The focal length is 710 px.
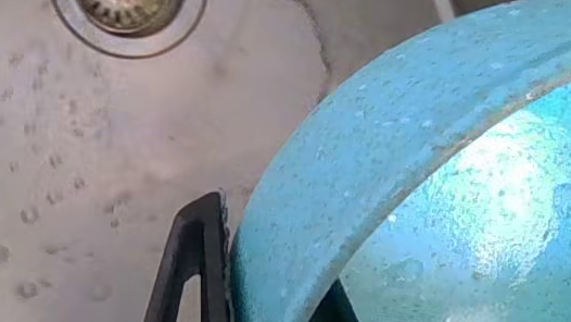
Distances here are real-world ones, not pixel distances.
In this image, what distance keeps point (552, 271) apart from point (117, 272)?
37.2 centimetres

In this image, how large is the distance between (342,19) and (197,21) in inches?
4.62

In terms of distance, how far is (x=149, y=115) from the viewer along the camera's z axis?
1.744 feet

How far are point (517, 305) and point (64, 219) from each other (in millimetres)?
382

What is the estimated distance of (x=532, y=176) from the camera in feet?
0.541

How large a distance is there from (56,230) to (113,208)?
4.4 centimetres

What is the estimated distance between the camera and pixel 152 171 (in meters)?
0.522

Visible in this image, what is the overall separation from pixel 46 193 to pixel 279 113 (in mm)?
190

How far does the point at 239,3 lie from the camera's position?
0.575m

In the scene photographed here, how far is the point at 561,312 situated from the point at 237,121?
394mm

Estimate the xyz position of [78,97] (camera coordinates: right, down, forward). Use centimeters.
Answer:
(-15.4, -4.8, 51.8)

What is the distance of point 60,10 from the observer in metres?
0.529

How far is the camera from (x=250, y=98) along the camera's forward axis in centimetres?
55.9

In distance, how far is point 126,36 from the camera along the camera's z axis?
0.542m

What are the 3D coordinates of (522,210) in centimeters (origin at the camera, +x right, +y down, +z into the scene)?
(5.2, 1.2, 16.8)

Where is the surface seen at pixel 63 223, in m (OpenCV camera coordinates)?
(-0.160, 0.044, 0.492)

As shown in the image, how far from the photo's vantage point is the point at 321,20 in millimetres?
591

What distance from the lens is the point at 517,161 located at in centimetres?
16.4
